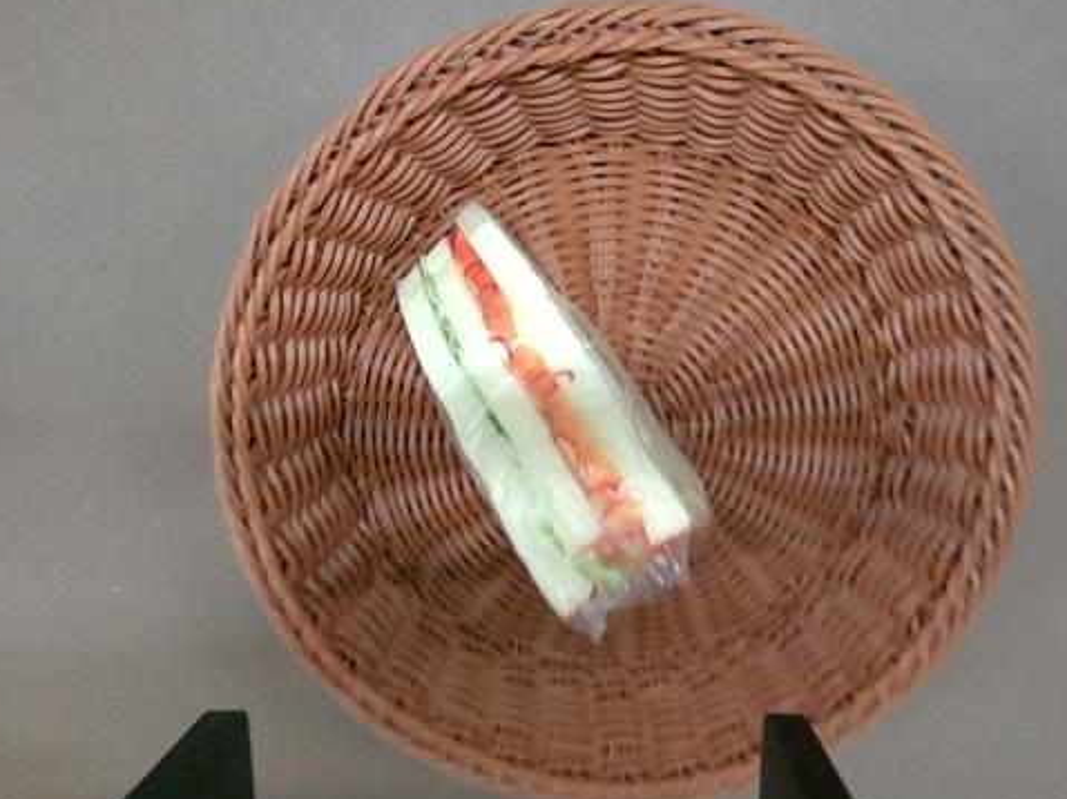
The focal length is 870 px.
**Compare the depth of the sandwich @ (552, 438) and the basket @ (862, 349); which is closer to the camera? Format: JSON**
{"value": "sandwich"}

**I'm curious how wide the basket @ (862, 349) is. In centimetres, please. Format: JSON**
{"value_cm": 28.8}

